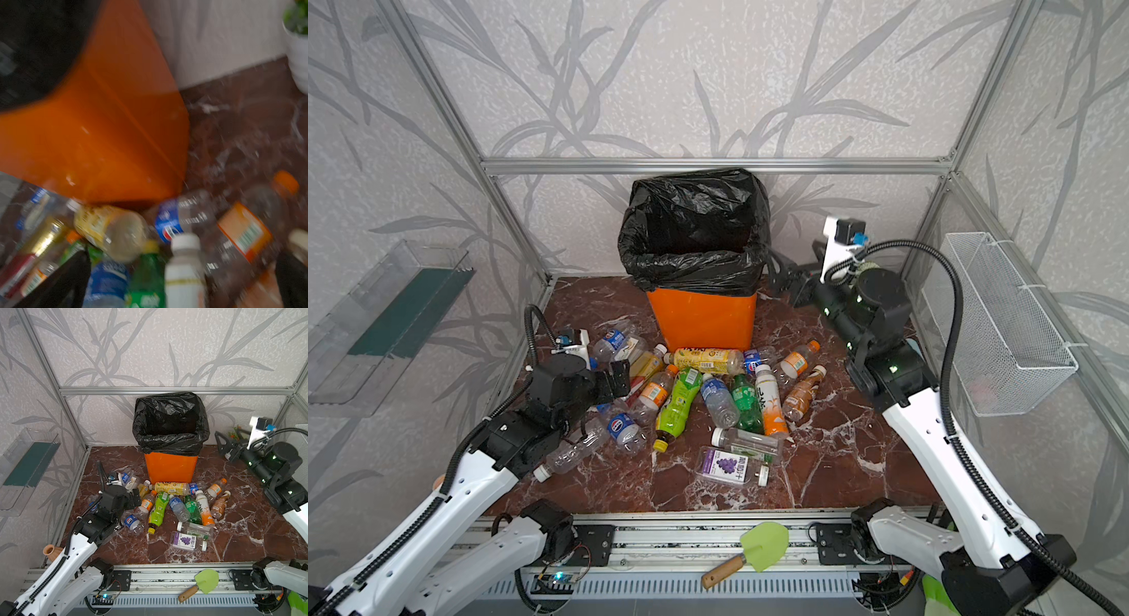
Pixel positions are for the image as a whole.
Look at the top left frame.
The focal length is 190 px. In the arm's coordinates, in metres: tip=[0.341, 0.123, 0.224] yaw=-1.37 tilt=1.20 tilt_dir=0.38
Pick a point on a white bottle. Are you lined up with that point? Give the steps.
White bottle: pixel (184, 270)
Going straight down, the gripper lands at: (241, 292)
Offset right in the picture: about -0.061 m
Offset up in the picture: about 0.022 m
Picture right, in the arm's axes = (cos(yaw), sin(yaw)) = (cos(-1.37), sin(-1.37)) = (0.199, -0.980)
Picture up, in the arm's axes = (-sin(yaw), cos(yaw)) = (0.980, 0.199)
Move = offset right * picture right + offset up * picture up = -0.061 * (0.199, -0.980) + 0.022 * (0.980, 0.199) = (0.009, 0.064) m
Target = tip + move = (0.341, 0.123) + (0.009, 0.064) = (0.350, 0.187) m
Length of the move = sqrt(0.009^2 + 0.064^2) = 0.065 m
Lined up (within 0.02 m)? 0.065 >= 0.02, so no
